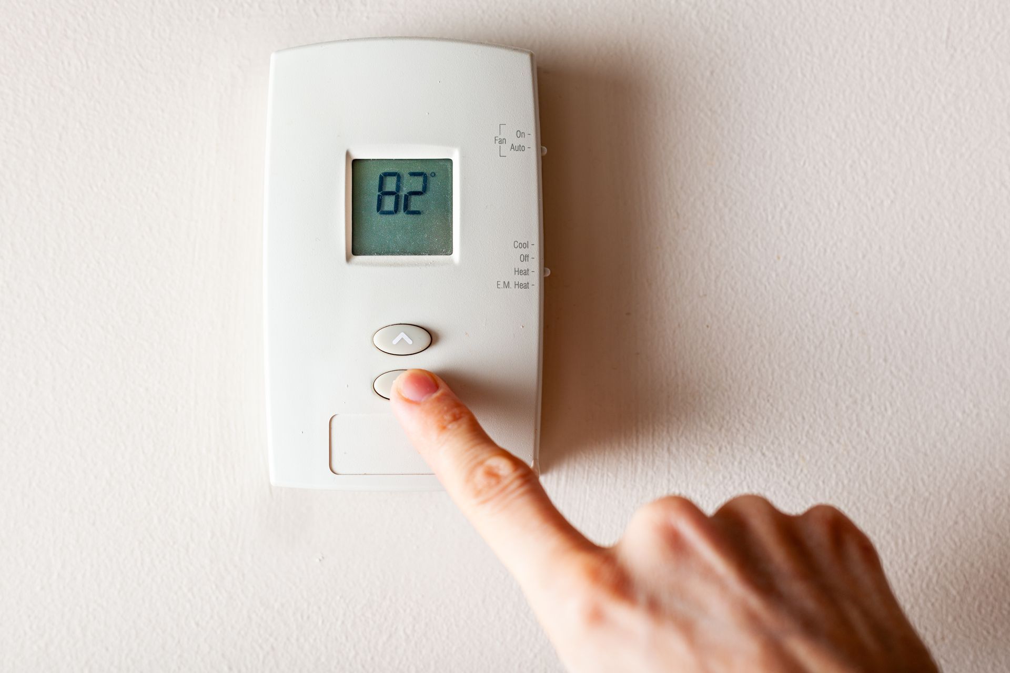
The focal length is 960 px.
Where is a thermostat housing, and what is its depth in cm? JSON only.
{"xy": [400, 250], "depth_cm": 25.7}
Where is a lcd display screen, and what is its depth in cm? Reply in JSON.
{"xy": [401, 206], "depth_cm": 25.7}
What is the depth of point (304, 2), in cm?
27.0
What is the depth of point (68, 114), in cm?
27.1
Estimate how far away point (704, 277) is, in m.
0.273
